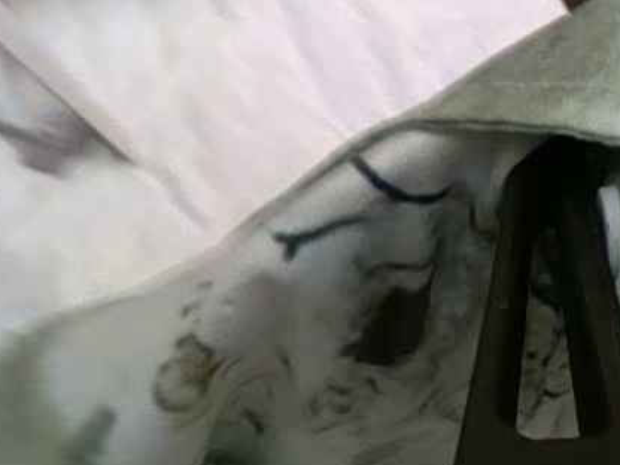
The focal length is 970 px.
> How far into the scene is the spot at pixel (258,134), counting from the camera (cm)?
84.2 centimeters
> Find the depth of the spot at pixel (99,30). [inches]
34.8 inches
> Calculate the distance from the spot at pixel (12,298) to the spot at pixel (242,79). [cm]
27.8 centimeters
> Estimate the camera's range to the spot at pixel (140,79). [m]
0.857 meters
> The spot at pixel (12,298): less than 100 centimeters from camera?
yes
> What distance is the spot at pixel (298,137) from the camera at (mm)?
847 millimeters
